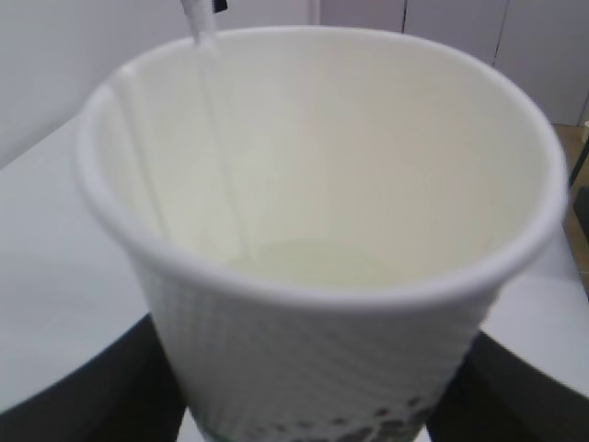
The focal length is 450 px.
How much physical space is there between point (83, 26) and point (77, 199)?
0.270 m

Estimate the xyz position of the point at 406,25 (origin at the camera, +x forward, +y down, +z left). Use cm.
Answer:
(143.3, -56.8, -35.1)

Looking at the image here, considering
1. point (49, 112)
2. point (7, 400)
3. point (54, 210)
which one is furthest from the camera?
point (49, 112)

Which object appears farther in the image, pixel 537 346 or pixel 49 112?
pixel 49 112

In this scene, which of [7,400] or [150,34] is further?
[150,34]

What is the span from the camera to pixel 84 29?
605 mm

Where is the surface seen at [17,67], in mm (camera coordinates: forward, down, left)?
(532, -161, 322)

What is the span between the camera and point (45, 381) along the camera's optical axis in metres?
0.302

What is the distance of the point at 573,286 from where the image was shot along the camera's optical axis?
0.349 m

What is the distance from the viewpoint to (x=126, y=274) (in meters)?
0.380

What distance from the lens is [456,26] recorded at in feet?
4.621

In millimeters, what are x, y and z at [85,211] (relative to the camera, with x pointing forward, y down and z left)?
(454, 5, 209)

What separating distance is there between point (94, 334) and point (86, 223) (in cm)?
14.3

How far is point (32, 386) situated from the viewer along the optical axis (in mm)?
300

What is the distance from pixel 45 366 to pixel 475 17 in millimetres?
1455

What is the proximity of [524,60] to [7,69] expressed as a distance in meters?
1.403

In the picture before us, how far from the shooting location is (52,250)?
408mm

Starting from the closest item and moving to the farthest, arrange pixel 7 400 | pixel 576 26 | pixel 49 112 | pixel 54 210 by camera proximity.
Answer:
pixel 7 400 < pixel 54 210 < pixel 49 112 < pixel 576 26

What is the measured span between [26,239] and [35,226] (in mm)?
20

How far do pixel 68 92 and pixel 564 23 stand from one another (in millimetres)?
1362

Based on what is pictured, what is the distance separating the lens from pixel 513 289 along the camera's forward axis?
0.349 m

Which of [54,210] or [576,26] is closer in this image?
[54,210]

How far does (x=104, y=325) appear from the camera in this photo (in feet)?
1.111
